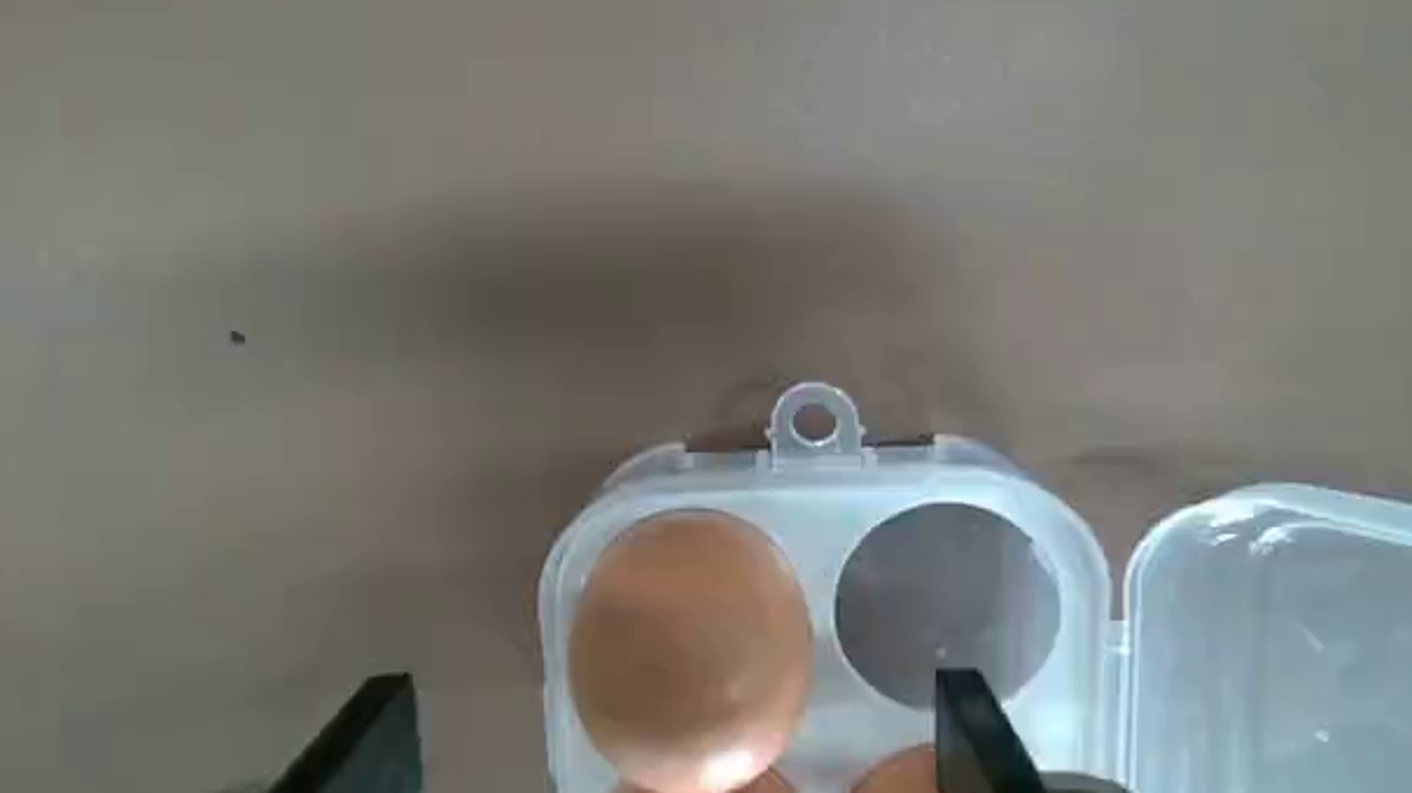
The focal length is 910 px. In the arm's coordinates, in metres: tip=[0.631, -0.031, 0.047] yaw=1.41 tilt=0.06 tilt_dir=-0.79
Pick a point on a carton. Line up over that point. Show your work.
Carton: pixel (862, 717)
Where the gripper would land: (684, 679)
Offset right in the image ≈ 0.032 m
Offset up in the image ≈ -0.013 m
Image right, in the arm's axes = (cos(yaw), sin(yaw)) = (cos(1.41), sin(1.41)) = (0.160, 0.987)
Image up, in the arm's axes = (-sin(yaw), cos(yaw)) = (-0.987, 0.160)
Move = offset right * image right + offset up * image up = 0.032 * (0.160, 0.987) + (-0.013) * (-0.987, 0.160) = (0.018, 0.030) m
Goal = tip + move = (0.631, -0.031) + (0.018, 0.030) = (0.649, -0.001) m
Length of the move = sqrt(0.018^2 + 0.030^2) = 0.035 m
Lined up to begin with (within 0.02 m)? 0.035 >= 0.02, so no
